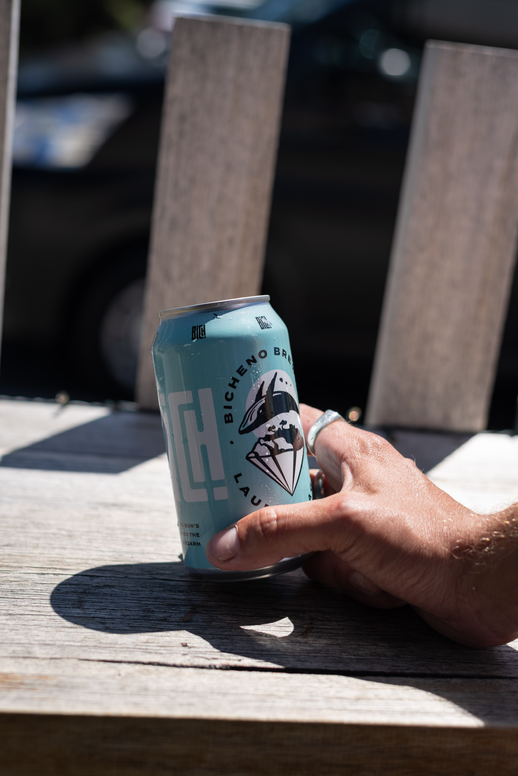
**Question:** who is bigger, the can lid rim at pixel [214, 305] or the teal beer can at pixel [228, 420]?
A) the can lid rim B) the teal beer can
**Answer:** B

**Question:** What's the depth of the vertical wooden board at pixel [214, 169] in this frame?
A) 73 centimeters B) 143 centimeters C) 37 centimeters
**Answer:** A

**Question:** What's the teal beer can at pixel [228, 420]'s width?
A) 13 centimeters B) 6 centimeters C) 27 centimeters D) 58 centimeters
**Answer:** B

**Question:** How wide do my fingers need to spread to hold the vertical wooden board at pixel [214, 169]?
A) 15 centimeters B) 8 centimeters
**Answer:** B

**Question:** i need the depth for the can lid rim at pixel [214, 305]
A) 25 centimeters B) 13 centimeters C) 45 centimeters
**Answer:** C

